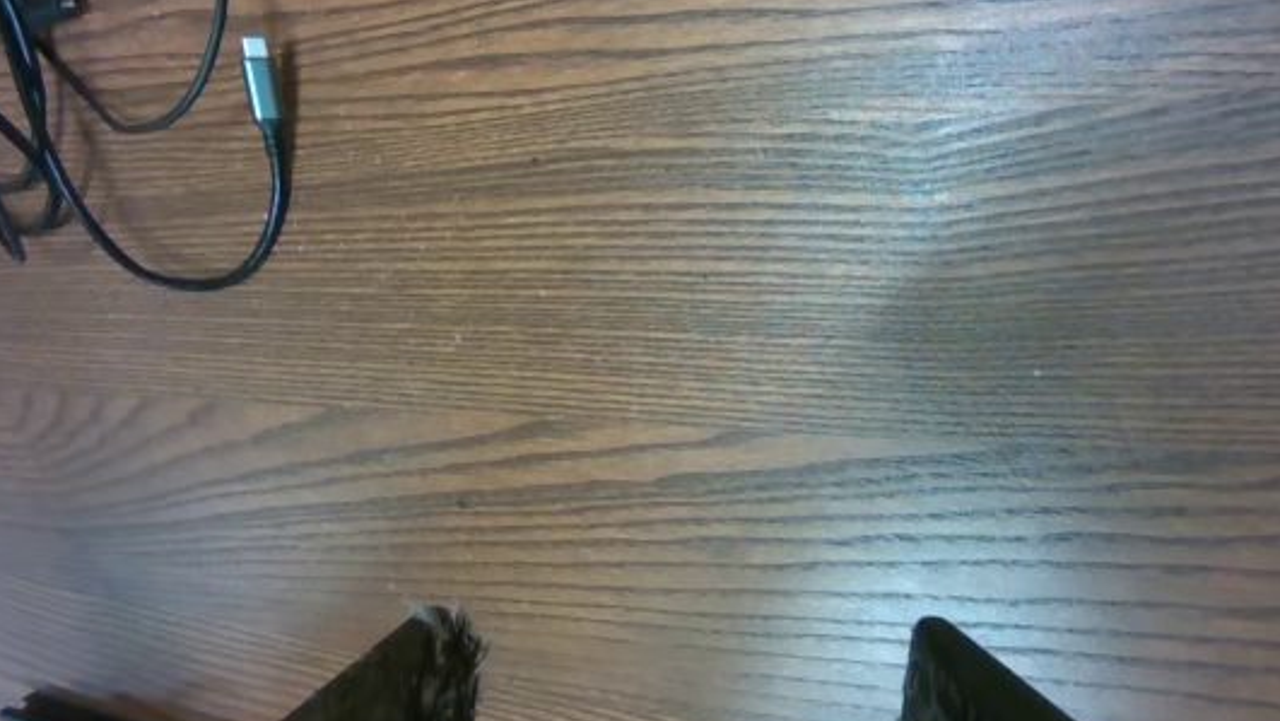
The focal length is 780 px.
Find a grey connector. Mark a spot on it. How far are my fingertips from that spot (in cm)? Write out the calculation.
Where the fingertips would meet: at (697, 655), depth ≈ 9.5 cm
Grey connector: at (263, 95), depth ≈ 28.4 cm
Forward = object depth - fingertip depth = 28.4 - 9.5 = 18.9 cm
Right of the fingertips ≈ -15.9 cm
Down from the fingertips ≈ -13.5 cm
Total distance = √(forward² + right² + down²) = √(18.9² + (-15.9)² + (-13.5)²) = 28.1 cm
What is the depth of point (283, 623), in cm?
37.7
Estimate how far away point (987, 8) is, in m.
0.20
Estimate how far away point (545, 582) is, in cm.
30.5
